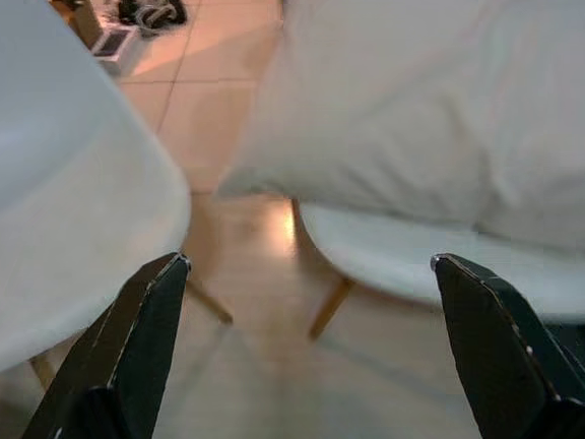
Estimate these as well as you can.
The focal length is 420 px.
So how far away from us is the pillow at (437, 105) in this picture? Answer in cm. 41.5cm
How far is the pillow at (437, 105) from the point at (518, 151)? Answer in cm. 8.8cm
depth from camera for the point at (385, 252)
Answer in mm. 452mm
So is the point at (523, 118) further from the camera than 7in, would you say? yes
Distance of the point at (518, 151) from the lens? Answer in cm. 39.3cm
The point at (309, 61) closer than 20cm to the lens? no
